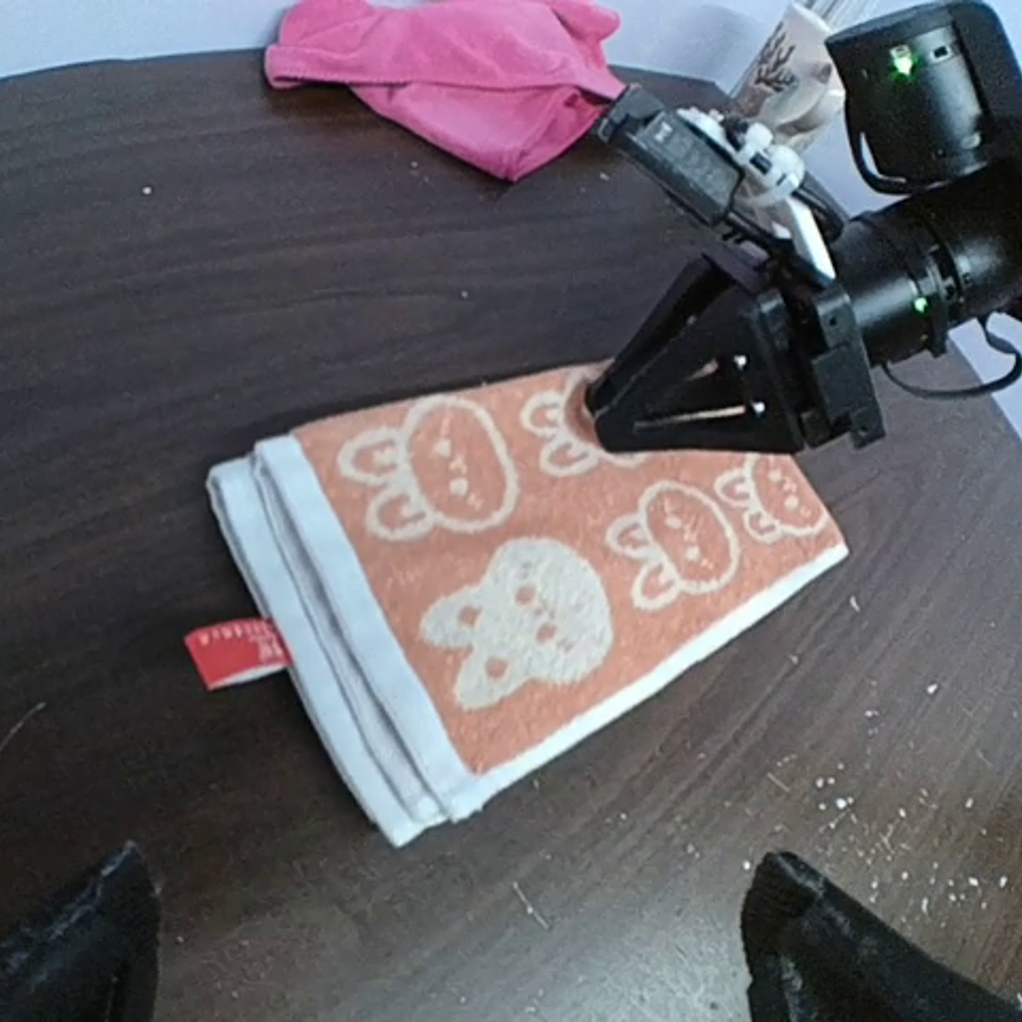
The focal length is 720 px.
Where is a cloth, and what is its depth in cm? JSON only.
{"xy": [484, 584], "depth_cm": 22.7}
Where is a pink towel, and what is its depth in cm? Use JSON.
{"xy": [499, 79], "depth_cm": 37.1}
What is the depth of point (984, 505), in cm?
41.0
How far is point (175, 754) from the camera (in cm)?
18.7
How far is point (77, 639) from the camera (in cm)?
19.1
